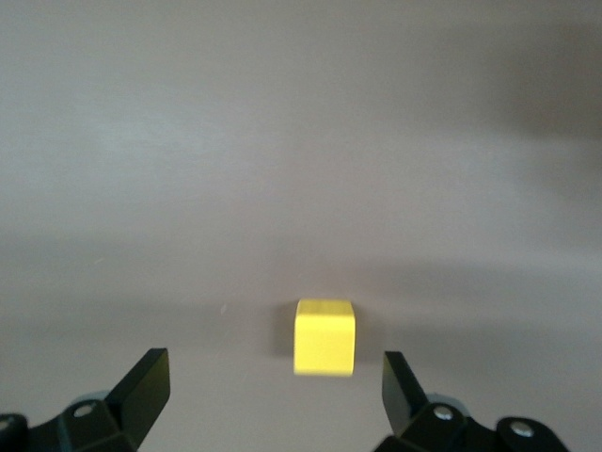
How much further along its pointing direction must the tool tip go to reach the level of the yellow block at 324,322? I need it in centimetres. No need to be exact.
Still 13 cm.
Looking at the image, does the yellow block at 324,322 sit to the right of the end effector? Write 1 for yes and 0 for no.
1
